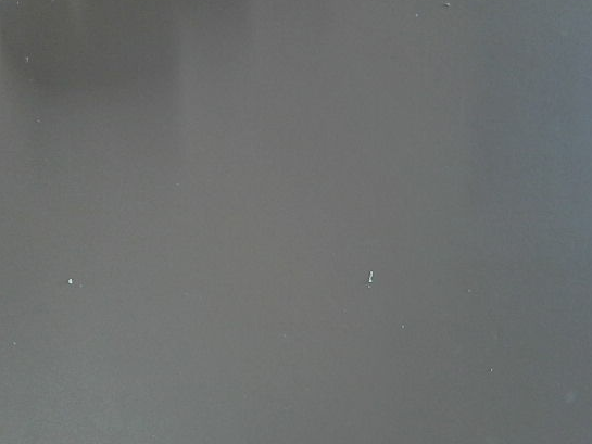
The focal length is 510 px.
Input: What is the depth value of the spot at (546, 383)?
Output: About 34.2 centimetres
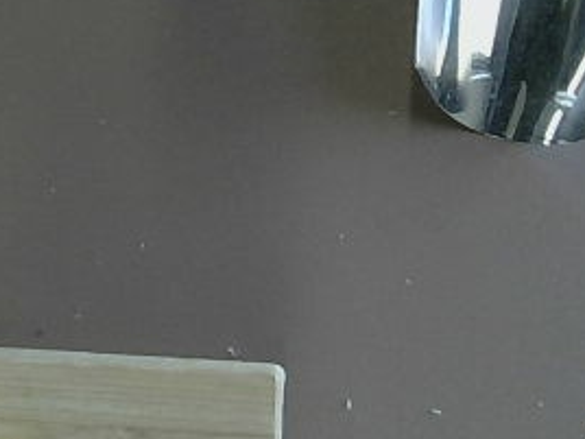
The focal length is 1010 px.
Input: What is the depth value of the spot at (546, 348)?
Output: About 33.8 centimetres
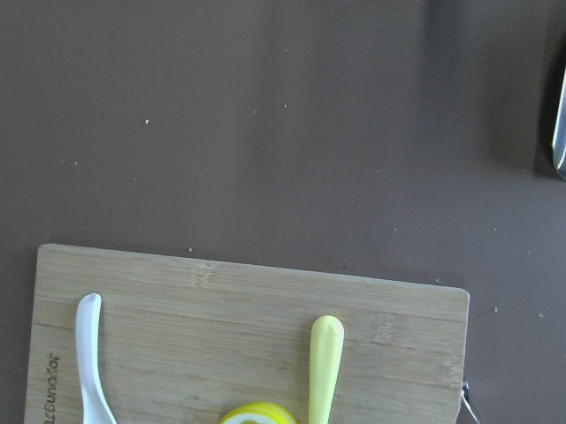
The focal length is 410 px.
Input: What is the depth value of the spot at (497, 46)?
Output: About 28.8 centimetres
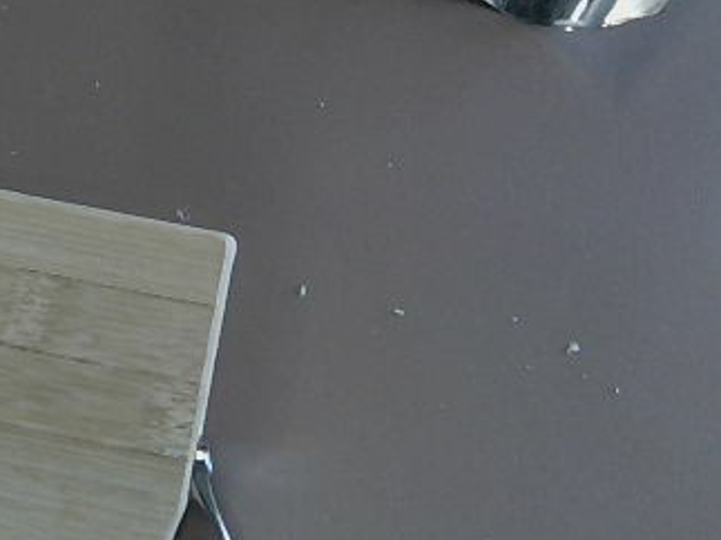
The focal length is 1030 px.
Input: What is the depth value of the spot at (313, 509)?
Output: About 31.5 centimetres
